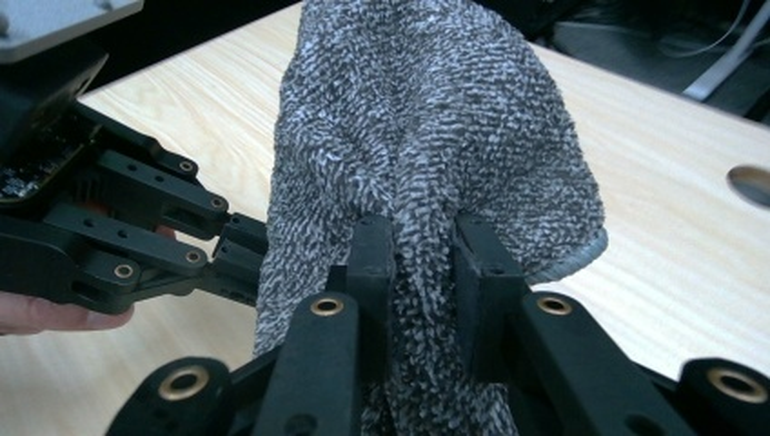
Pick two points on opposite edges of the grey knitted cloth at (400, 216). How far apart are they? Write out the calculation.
True size ≈ 10.4 cm
Edges: (269, 203), (605, 237)
Size in pixels = √((605 − 269)² + (237 − 203)²) = 338 px
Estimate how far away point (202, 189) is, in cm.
17.5
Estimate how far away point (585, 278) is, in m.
0.264
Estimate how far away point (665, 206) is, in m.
0.303
